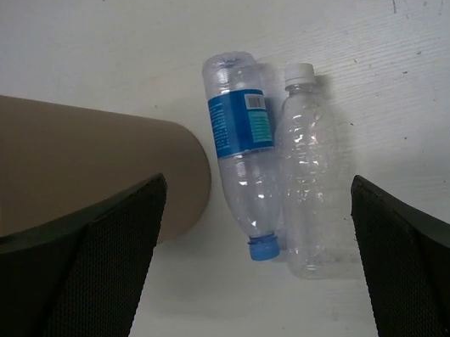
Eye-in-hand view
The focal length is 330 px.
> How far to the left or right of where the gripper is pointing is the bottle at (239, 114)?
left: 1.1 inches
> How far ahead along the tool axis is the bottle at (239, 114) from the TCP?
6.3 inches
